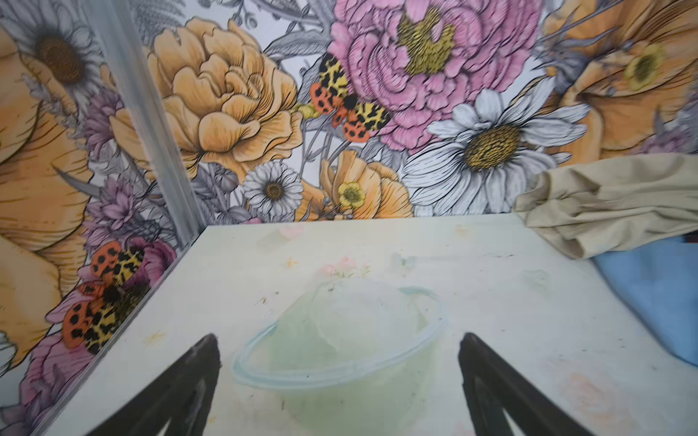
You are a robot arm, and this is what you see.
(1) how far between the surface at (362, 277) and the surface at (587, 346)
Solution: Roughly 275 millimetres in a straight line.
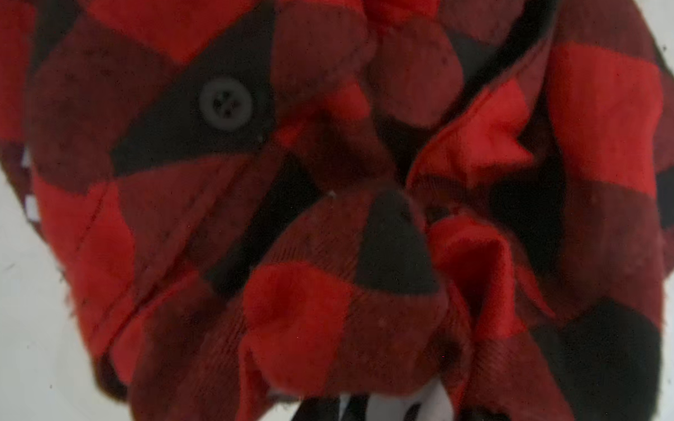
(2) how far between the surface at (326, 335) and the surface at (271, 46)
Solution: Roughly 59 millimetres in a straight line.
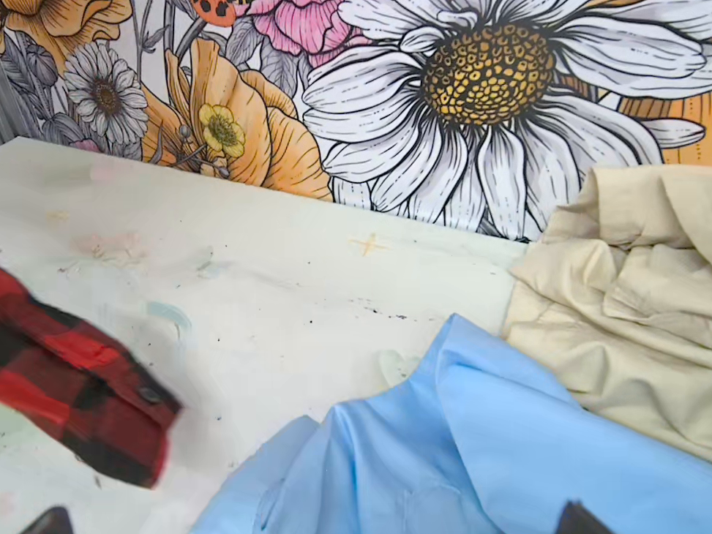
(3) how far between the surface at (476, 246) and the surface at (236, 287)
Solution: Roughly 218 millimetres in a straight line.
